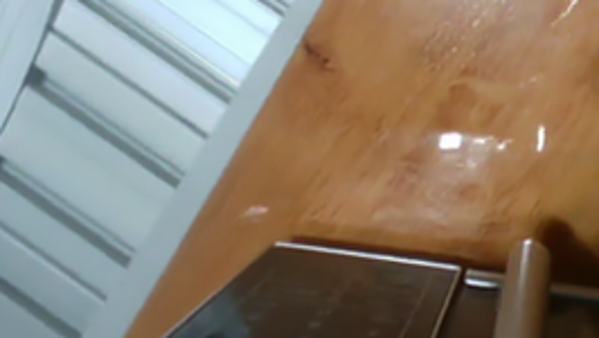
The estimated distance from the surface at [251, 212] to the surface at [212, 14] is 3 inches.
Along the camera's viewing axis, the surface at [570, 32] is 16 inches out.
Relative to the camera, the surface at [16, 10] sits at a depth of 18 inches.
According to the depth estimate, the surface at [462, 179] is 16 inches from the camera.
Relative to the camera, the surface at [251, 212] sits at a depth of 17 inches.
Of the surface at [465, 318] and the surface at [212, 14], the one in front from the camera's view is the surface at [465, 318].
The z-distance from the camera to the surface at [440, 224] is 17 inches.
